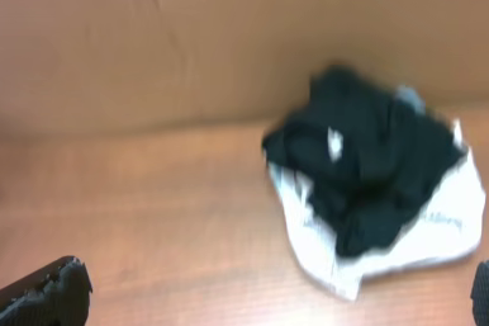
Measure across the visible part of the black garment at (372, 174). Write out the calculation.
Real size ≈ 19.8 cm
Opposite edges: (297, 110), (417, 212)
Size in the image = √((417 - 297)² + (212 - 110)²) = 157 px
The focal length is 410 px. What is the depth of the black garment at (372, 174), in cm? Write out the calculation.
Distance from the camera = focal length · real size / size in the image = 410 · 19.8 / 157 = 51.7 cm
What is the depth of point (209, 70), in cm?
62.5
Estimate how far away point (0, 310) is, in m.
0.067
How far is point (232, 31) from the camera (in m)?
0.560
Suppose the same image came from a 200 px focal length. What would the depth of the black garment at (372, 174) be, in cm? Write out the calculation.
Distance from the camera = focal length · real size / size in the image = 200 · 19.8 / 157 = 25.2 cm
